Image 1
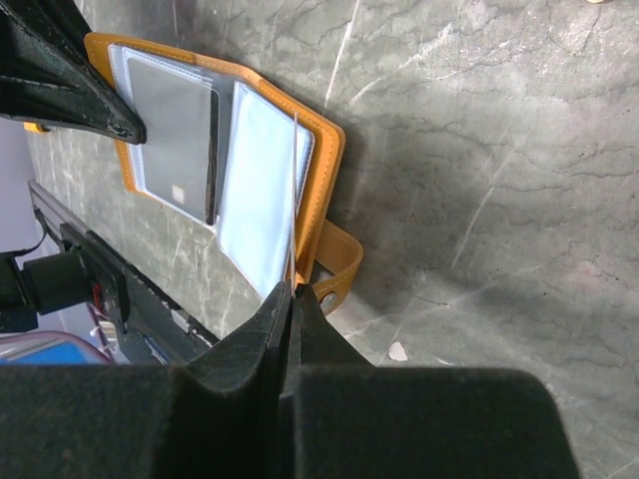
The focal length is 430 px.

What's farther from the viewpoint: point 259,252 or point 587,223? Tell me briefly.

Point 259,252 sits farther back.

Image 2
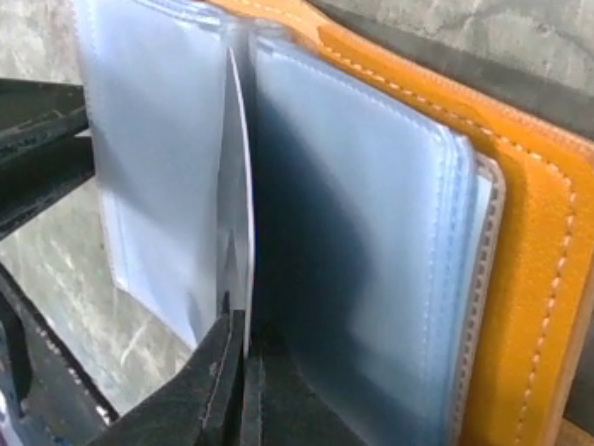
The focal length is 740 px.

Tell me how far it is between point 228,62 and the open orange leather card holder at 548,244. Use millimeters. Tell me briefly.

Somewhere around 72mm.

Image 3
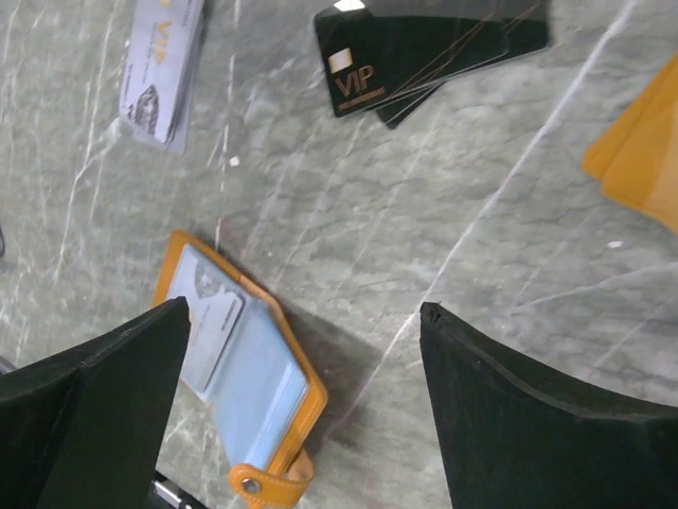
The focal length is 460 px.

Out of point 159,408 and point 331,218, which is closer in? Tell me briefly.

Point 159,408 is closest.

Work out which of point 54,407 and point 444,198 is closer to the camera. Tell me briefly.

Point 54,407, I think.

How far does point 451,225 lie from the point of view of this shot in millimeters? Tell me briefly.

Somewhere near 217mm.

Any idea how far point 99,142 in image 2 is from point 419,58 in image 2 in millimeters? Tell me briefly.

Straight line: 109mm.

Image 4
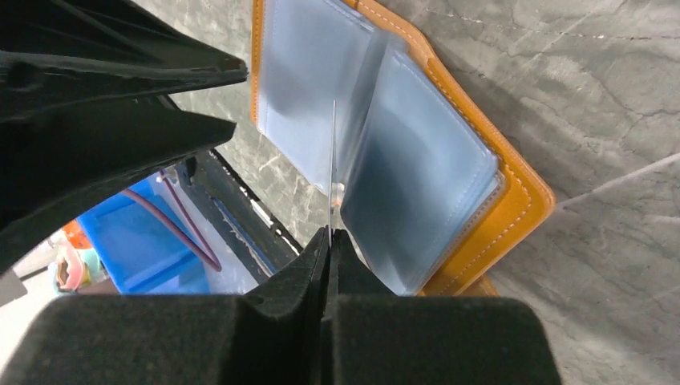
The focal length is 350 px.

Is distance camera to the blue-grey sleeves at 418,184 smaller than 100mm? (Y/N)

N

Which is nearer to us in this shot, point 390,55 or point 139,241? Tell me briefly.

The closer one is point 390,55.

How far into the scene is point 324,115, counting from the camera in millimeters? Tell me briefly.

It's about 160mm away.

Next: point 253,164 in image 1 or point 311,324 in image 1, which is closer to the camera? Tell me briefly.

I'd say point 311,324 in image 1.

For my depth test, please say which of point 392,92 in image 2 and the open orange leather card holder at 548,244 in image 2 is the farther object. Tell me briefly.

I think point 392,92 in image 2.

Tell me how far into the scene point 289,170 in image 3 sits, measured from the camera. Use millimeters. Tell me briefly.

Close to 258mm.

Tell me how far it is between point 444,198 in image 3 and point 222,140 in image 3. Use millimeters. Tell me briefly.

The distance is about 143mm.

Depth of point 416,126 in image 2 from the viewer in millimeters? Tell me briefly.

Point 416,126 in image 2 sits about 100mm away.

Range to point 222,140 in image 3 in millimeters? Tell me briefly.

That's 280mm.

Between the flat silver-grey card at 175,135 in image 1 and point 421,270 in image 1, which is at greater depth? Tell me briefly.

The flat silver-grey card at 175,135 in image 1 is deeper.

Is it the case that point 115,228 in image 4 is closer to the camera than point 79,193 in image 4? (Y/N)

N

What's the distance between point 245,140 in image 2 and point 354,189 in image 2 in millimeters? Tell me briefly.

They're about 25mm apart.

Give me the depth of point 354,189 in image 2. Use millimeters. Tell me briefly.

The camera is 116mm from point 354,189 in image 2.

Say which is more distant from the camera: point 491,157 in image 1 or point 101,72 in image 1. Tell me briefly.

Point 101,72 in image 1.

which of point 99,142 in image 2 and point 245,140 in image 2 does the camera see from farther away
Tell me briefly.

Point 99,142 in image 2 is further.

